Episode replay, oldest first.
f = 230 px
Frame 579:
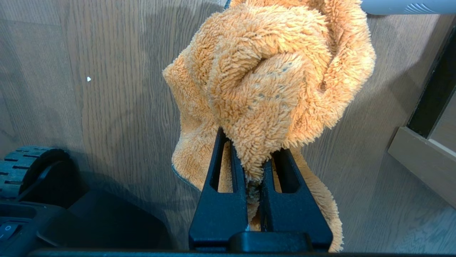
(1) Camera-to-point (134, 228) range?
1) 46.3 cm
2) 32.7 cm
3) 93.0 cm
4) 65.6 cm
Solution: 1)
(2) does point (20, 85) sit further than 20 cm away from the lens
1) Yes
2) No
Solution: 1)
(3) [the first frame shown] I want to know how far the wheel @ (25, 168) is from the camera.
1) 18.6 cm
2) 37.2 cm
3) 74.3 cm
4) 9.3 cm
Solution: 2)
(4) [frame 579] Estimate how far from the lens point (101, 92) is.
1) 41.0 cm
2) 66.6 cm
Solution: 1)
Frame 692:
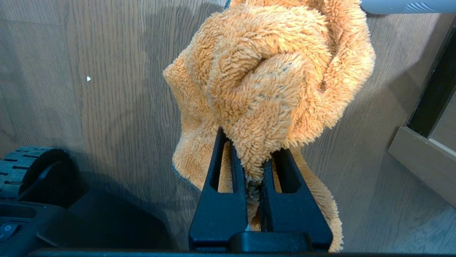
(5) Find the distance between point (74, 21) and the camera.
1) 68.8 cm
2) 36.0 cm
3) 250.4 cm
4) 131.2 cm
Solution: 2)
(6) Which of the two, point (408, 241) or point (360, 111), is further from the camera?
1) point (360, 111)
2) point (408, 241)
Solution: 2)
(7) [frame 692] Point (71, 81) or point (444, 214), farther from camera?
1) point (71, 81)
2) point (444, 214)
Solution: 2)
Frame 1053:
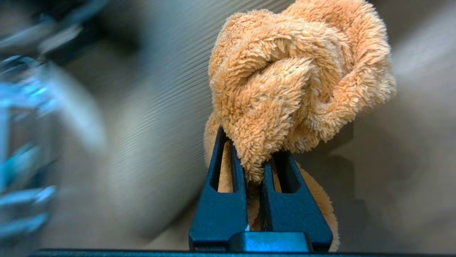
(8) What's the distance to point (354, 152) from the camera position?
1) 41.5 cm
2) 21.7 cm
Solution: 2)
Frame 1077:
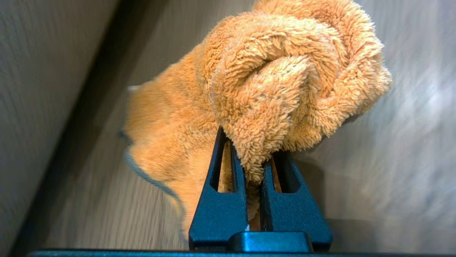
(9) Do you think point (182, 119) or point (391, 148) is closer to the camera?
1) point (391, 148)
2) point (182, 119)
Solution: 1)
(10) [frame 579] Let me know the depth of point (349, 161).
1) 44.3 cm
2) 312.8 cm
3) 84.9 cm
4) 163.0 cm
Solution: 1)
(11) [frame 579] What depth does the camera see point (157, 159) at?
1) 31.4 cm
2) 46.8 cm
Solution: 2)
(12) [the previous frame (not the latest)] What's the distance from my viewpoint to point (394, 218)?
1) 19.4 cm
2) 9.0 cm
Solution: 1)
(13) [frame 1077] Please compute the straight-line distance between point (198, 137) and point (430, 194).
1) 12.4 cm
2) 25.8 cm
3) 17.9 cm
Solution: 1)
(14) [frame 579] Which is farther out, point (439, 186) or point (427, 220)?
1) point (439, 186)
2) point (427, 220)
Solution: 2)
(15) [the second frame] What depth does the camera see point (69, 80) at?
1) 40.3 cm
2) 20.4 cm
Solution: 1)
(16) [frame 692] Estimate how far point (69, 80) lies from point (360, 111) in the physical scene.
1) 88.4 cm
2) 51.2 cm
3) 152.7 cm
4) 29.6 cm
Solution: 2)
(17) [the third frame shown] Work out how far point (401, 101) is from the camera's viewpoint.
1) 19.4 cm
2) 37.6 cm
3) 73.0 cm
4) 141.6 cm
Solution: 1)
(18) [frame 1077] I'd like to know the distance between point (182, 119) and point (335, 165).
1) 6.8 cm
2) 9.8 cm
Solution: 2)
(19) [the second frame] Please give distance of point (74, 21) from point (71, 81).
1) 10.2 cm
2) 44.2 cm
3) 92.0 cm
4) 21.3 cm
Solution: 1)
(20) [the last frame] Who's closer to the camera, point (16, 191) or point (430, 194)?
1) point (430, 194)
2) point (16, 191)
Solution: 1)
